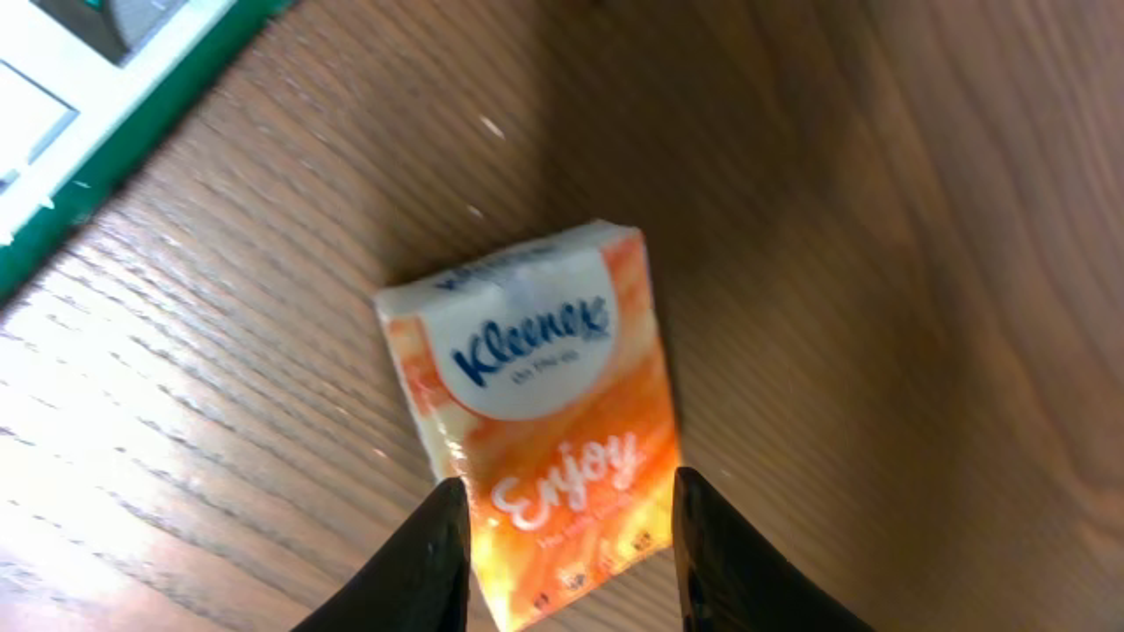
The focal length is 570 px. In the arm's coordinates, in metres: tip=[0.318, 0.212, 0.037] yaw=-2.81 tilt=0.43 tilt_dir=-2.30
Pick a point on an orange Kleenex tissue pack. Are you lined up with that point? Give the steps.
Orange Kleenex tissue pack: pixel (524, 334)
Going straight down, the gripper lands at: (523, 475)
Offset right in the picture ~ 0.001 m
Offset up in the picture ~ 0.028 m
Picture right, in the arm's axes = (cos(yaw), sin(yaw)) = (cos(-2.81), sin(-2.81)) = (-0.946, -0.326)
Picture up, in the arm's axes = (-sin(yaw), cos(yaw)) = (0.326, -0.946)
Move = offset right * picture right + offset up * picture up = 0.001 * (-0.946, -0.326) + 0.028 * (0.326, -0.946) = (0.008, -0.027) m
New position = tip + move = (0.318, 0.212) + (0.008, -0.027) = (0.326, 0.185) m
Length of the move = sqrt(0.008**2 + (-0.027)**2) = 0.028 m
Lined up (within 0.02 m)? 0.028 >= 0.02, so no
